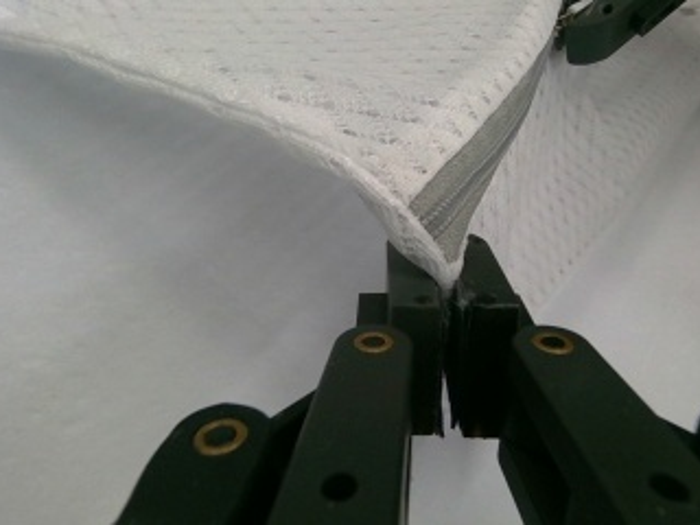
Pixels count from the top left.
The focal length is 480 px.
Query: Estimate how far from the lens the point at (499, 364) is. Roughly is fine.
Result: The camera is separated from the point at (499, 364) by 78 mm.
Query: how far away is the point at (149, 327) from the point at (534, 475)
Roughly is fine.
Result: Going straight from the point at (534, 475) to the point at (149, 327) covers 96 mm.
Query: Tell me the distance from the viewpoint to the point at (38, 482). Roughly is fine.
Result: The point at (38, 482) is at a depth of 107 mm.
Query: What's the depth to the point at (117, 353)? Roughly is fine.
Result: The z-distance from the camera to the point at (117, 353) is 119 mm.
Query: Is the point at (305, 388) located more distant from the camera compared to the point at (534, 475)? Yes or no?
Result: yes
